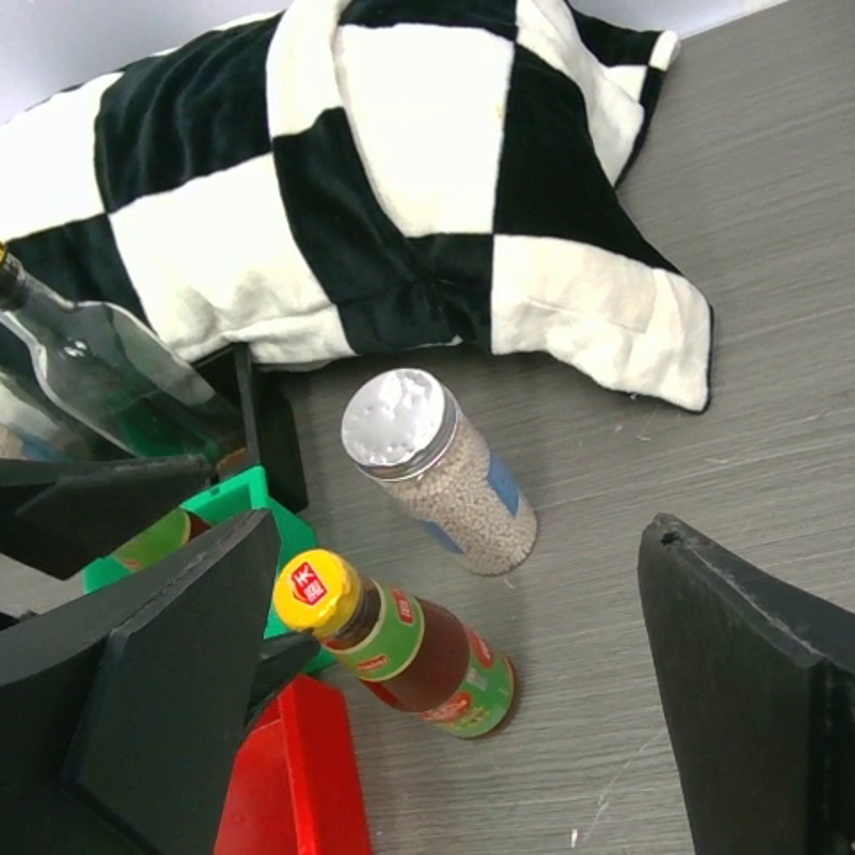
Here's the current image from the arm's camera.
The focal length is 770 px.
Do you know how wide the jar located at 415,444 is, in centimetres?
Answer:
5.3 cm, roughly.
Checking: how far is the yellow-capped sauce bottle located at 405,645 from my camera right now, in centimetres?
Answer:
Around 32.8 cm.
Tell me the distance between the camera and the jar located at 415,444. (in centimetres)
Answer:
Approximately 36.1 cm.
